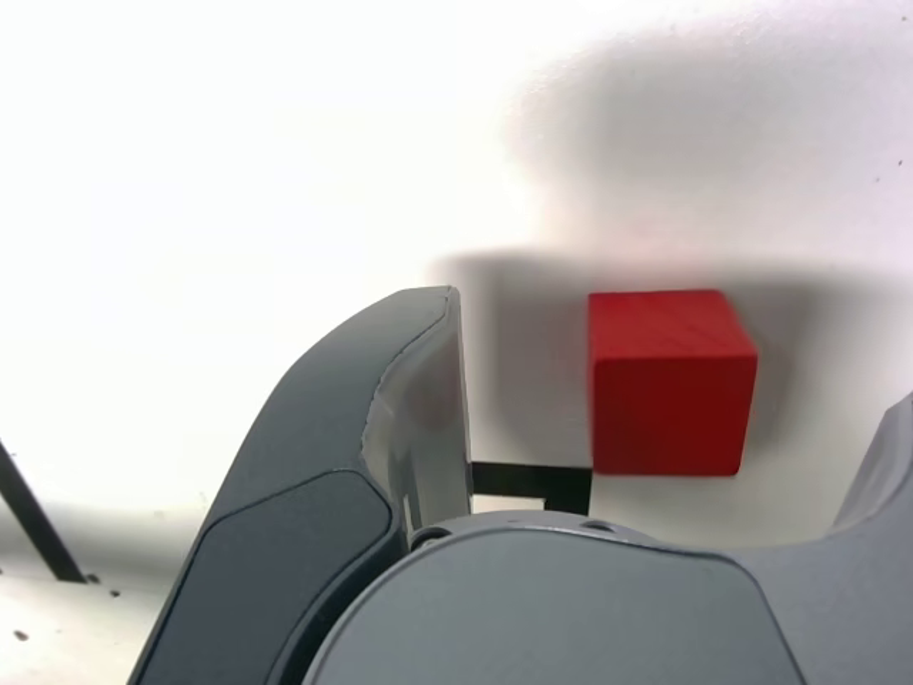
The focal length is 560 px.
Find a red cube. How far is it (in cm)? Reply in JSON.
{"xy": [674, 357], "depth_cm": 14.4}
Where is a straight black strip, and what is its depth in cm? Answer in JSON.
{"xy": [20, 500], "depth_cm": 27.9}
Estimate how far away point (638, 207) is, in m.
0.160
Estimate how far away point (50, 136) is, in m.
0.178
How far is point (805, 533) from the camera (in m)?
0.211
